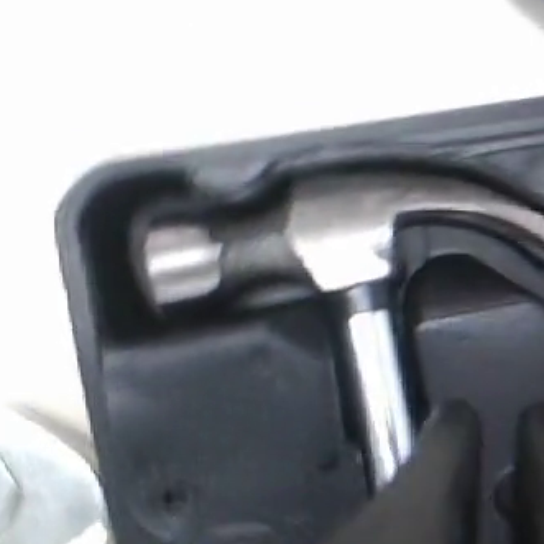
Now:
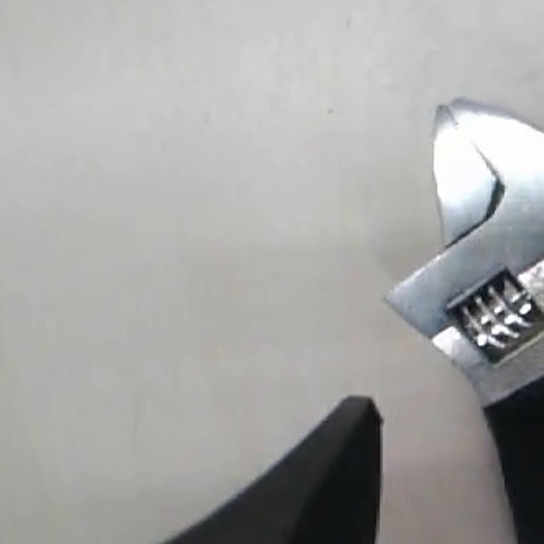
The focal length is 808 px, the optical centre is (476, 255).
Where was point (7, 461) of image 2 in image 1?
out of view
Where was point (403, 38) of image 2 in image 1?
out of view
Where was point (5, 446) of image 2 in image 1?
out of view
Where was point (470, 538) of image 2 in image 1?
out of view
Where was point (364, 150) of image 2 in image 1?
out of view
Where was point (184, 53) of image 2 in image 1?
out of view
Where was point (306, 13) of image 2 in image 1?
out of view
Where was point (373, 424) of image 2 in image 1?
on the gripper
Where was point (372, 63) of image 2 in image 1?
out of view
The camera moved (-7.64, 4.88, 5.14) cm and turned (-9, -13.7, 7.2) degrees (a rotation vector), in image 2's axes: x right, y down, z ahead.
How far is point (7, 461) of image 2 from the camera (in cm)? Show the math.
Match in image 1: out of view, so can't triangulate
Estimated depth ~ 18.2 cm
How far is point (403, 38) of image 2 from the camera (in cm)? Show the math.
Match in image 1: out of view, so can't triangulate
Estimated depth ~ 16.2 cm
